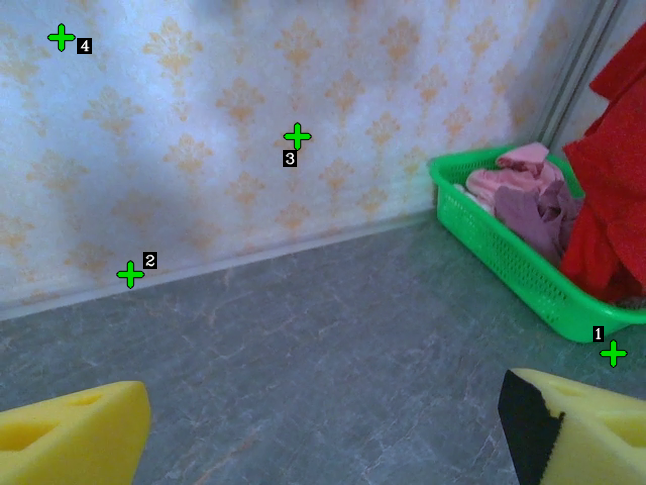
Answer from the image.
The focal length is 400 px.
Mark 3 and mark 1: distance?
495 millimetres

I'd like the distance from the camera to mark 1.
500 millimetres

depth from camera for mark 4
372 millimetres

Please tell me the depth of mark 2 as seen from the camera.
556 millimetres

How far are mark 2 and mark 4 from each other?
301 millimetres

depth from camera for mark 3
539 millimetres

